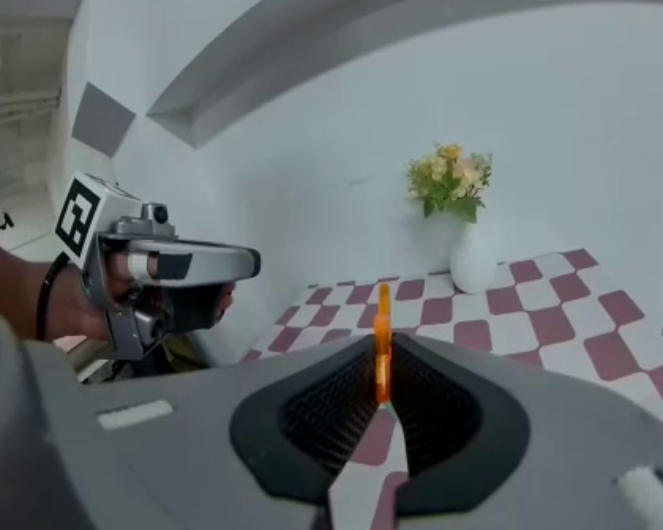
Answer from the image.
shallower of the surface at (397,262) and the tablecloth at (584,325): tablecloth at (584,325)
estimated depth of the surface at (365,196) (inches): 22.9
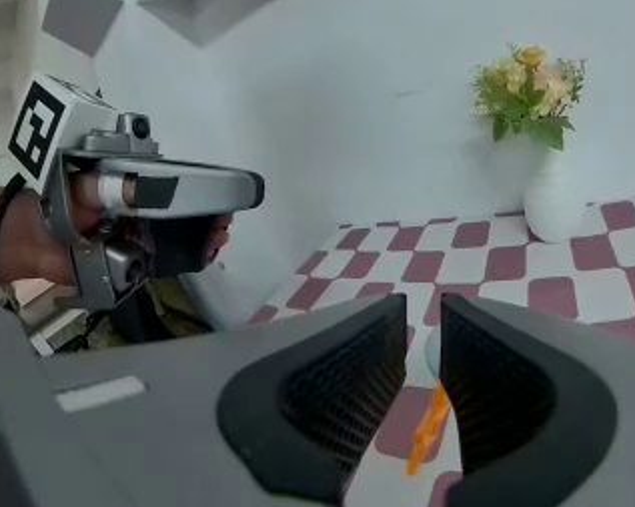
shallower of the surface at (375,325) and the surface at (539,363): surface at (539,363)
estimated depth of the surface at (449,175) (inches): 21.6
